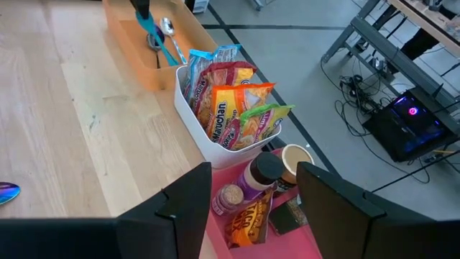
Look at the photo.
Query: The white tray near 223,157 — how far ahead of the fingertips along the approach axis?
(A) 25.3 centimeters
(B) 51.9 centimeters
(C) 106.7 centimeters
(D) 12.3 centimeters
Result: A
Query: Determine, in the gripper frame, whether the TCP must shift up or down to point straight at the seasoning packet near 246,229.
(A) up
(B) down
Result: B
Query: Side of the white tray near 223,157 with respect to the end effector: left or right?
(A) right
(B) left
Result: B
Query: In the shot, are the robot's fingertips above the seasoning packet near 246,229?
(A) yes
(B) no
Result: A
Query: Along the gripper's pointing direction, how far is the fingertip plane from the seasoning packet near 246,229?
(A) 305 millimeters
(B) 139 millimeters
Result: B
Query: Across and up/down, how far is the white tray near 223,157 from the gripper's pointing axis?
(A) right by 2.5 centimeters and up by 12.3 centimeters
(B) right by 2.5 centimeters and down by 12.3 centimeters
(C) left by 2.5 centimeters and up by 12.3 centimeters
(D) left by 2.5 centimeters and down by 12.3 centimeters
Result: D
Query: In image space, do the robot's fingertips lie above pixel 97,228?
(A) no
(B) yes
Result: B
